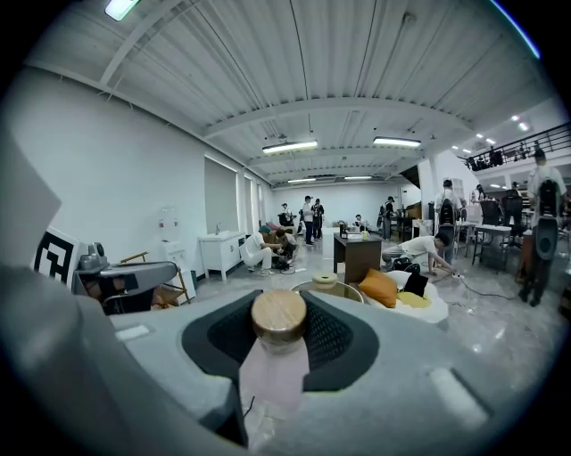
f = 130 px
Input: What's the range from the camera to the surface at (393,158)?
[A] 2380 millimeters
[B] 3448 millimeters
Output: B
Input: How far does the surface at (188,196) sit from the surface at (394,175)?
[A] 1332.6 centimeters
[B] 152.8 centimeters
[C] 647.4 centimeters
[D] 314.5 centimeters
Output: C
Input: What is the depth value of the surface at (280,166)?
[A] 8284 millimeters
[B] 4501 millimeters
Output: B
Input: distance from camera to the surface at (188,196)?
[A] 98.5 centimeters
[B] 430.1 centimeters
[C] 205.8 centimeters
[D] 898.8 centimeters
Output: C
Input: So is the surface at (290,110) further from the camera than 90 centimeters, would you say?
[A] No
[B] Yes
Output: B
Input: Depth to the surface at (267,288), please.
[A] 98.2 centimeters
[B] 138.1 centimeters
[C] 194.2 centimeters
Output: C
